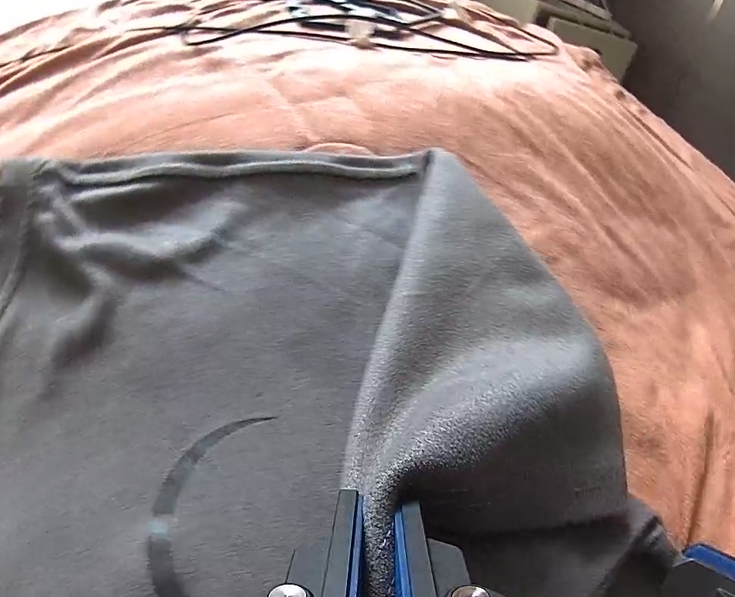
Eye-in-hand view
Prompt: Distance of the brown blanket @ (680, 214) from the lens? In inches, please.
Response: 10.9 inches

Prompt: I want to know how far the grey shirt @ (76, 431) is from the camera. In inches, please.
Response: 5.4 inches

Prompt: Let me know the depth of the spot at pixel (31, 469). In inches, please.
Response: 5.0 inches

Prompt: How much further from the lens than the spot at pixel (595, 515) is the spot at pixel (209, 224)? In inches, please.
Response: 2.8 inches

Prompt: Depth comparison between the spot at pixel (258, 391) and the spot at pixel (579, 43): which is farther?
Response: The spot at pixel (579, 43)

Prompt: does the spot at pixel (2, 297) exceed 14 inches in distance from the camera
Response: Nope

Prompt: Give me the range from the camera to the spot at pixel (115, 255). In inches, please.
Response: 7.1 inches

